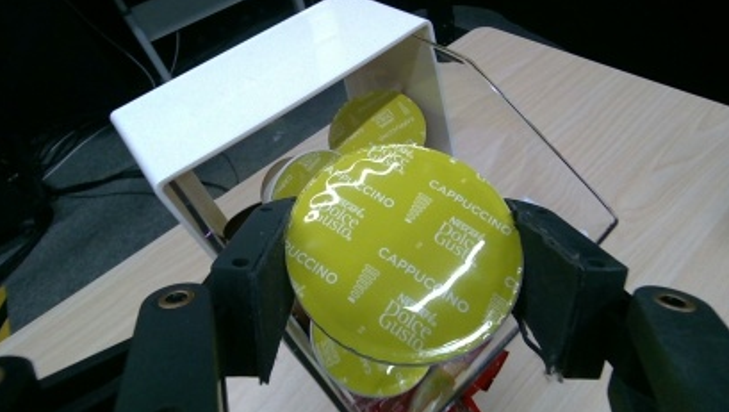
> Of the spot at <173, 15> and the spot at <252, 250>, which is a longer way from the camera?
the spot at <173, 15>
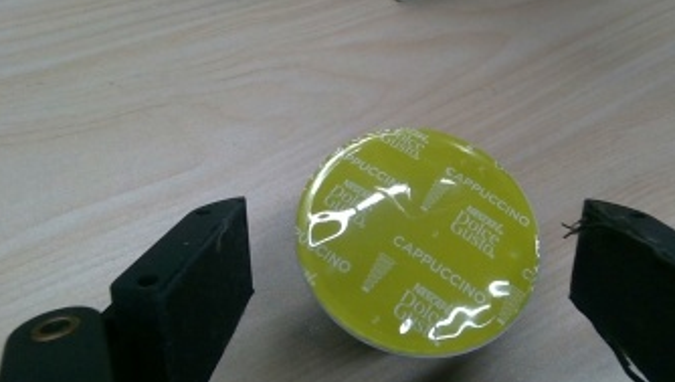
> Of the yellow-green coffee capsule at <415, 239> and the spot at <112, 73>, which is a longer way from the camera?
the spot at <112, 73>
